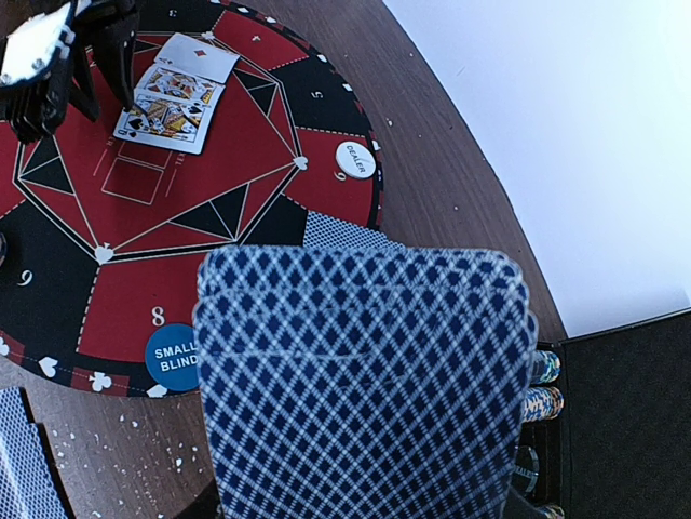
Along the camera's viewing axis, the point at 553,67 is 426 millimeters out.
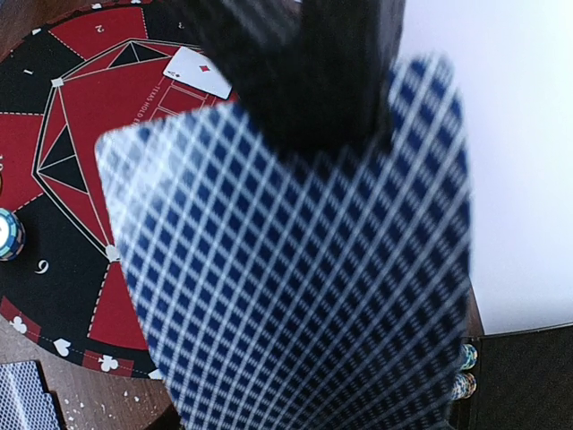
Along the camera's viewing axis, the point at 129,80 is 287 millimeters out.
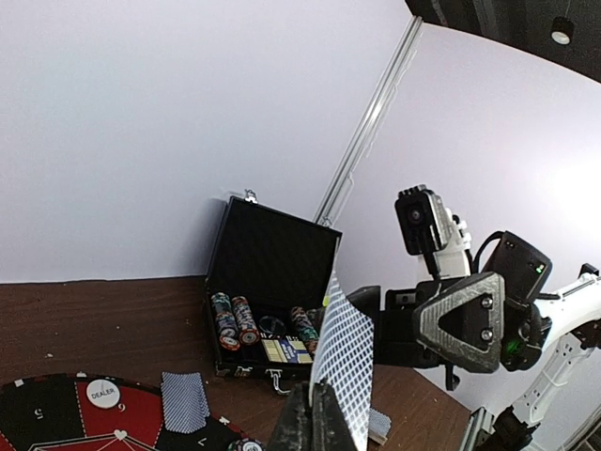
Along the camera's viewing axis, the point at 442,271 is 240 millimeters out.
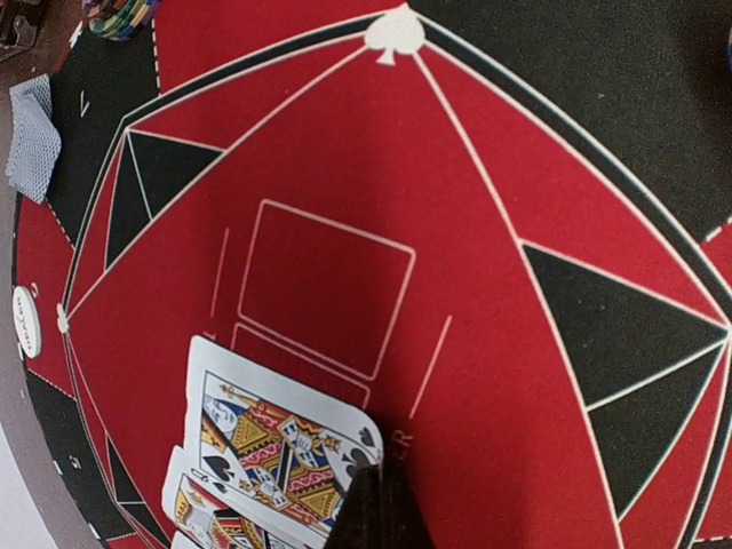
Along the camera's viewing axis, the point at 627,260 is 72 millimeters out.
